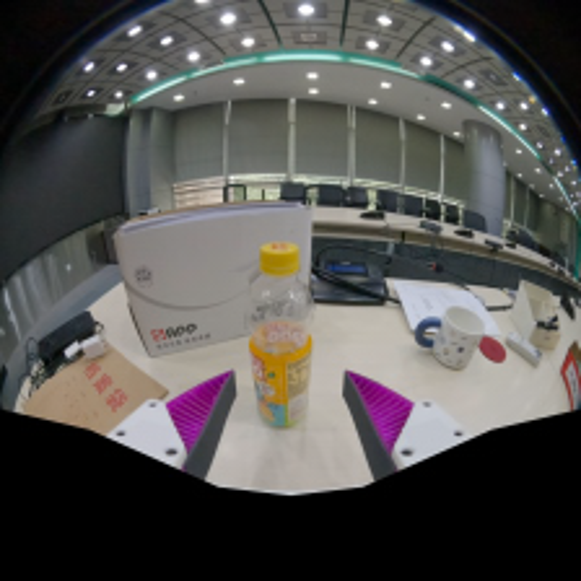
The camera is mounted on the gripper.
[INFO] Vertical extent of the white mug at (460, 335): 0.082 meters.
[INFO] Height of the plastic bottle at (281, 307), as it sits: 0.214 meters.
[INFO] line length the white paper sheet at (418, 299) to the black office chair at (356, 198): 4.710 meters.
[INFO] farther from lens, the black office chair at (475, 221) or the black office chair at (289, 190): The black office chair at (289, 190).
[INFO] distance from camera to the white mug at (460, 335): 0.281 meters.
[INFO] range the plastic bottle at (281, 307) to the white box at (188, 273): 0.198 meters.
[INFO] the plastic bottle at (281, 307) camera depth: 0.174 meters.
